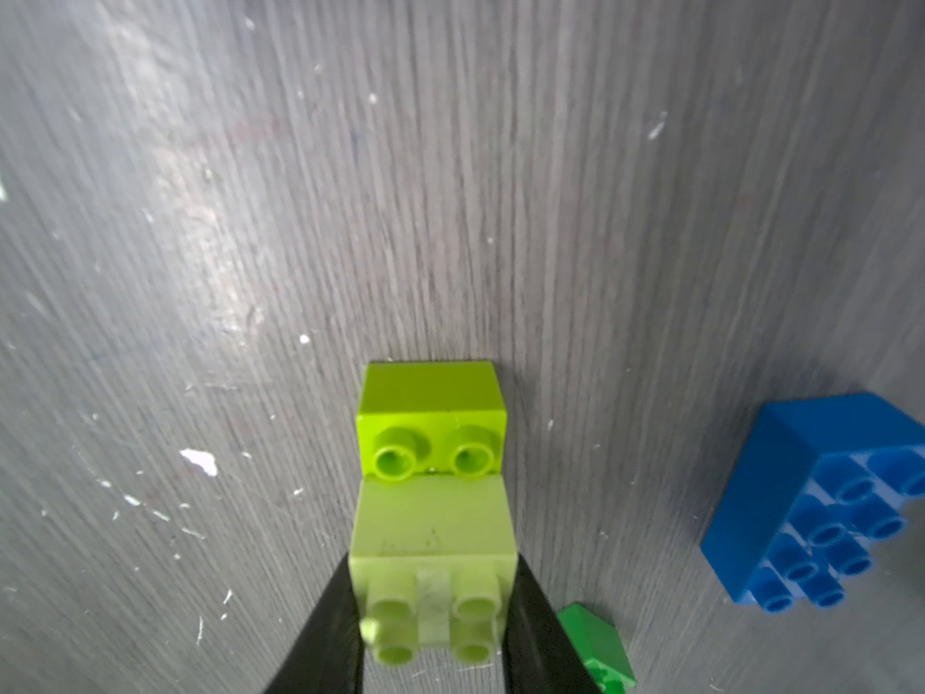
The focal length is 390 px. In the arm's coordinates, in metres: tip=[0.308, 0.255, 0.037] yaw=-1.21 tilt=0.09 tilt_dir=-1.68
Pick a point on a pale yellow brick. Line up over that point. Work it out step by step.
Pale yellow brick: at (430, 531)
Going straight down, the gripper lands at: (448, 571)
Offset right in the picture ~ -0.004 m
Offset up in the picture ~ 0.026 m
Picture right, in the arm's axes = (cos(yaw), sin(yaw)) = (cos(-1.21), sin(-1.21)) = (0.353, -0.936)
Picture up, in the arm's axes = (-sin(yaw), cos(yaw)) = (0.936, 0.353)
Move = offset right * picture right + offset up * picture up = -0.004 * (0.353, -0.936) + 0.026 * (0.936, 0.353) = (0.023, 0.013) m
New position = tip + move = (0.308, 0.255) + (0.023, 0.013) = (0.331, 0.268) m
Length of the move = sqrt(0.023**2 + 0.013**2) = 0.026 m
Lined up before the move (within 0.02 m)? 0.026 >= 0.02, so no
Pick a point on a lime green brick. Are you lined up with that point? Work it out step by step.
Lime green brick: at (430, 399)
Going straight down, the gripper lands at: (448, 571)
Offset right in the picture ~ -0.003 m
Offset up in the picture ~ 0.042 m
Picture right, in the arm's axes = (cos(yaw), sin(yaw)) = (cos(-1.21), sin(-1.21)) = (0.353, -0.936)
Picture up, in the arm's axes = (-sin(yaw), cos(yaw)) = (0.936, 0.353)
Move = offset right * picture right + offset up * picture up = -0.003 * (0.353, -0.936) + 0.042 * (0.936, 0.353) = (0.038, 0.018) m
New position = tip + move = (0.308, 0.255) + (0.038, 0.018) = (0.346, 0.273) m
Length of the move = sqrt(0.038**2 + 0.018**2) = 0.042 m
Lined up (within 0.02 m)? 0.042 >= 0.02, so no
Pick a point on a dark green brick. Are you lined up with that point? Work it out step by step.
Dark green brick: at (594, 653)
Going straight down, the gripper lands at: (448, 571)
Offset right in the picture ~ 0.055 m
Offset up in the picture ~ -0.068 m
Picture right, in the arm's axes = (cos(yaw), sin(yaw)) = (cos(-1.21), sin(-1.21)) = (0.353, -0.936)
Picture up, in the arm's axes = (-sin(yaw), cos(yaw)) = (0.936, 0.353)
Move = offset right * picture right + offset up * picture up = 0.055 * (0.353, -0.936) + (-0.068) * (0.936, 0.353) = (-0.044, -0.075) m
New position = tip + move = (0.308, 0.255) + (-0.044, -0.075) = (0.264, 0.180) m
Length of the move = sqrt((-0.044)**2 + (-0.075)**2) = 0.087 m
Lined up (within 0.02 m)? 0.087 >= 0.02, so no
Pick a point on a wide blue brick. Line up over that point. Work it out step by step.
Wide blue brick: at (822, 497)
Going straight down, the gripper lands at: (448, 571)
Offset right in the picture ~ 0.097 m
Offset up in the picture ~ 0.011 m
Picture right, in the arm's axes = (cos(yaw), sin(yaw)) = (cos(-1.21), sin(-1.21)) = (0.353, -0.936)
Picture up, in the arm's axes = (-sin(yaw), cos(yaw)) = (0.936, 0.353)
Move = offset right * picture right + offset up * picture up = 0.097 * (0.353, -0.936) + 0.011 * (0.936, 0.353) = (0.045, -0.087) m
New position = tip + move = (0.308, 0.255) + (0.045, -0.087) = (0.353, 0.168) m
Length of the move = sqrt(0.045**2 + (-0.087)**2) = 0.098 m
Lined up before the move (within 0.02 m)? 0.098 >= 0.02, so no
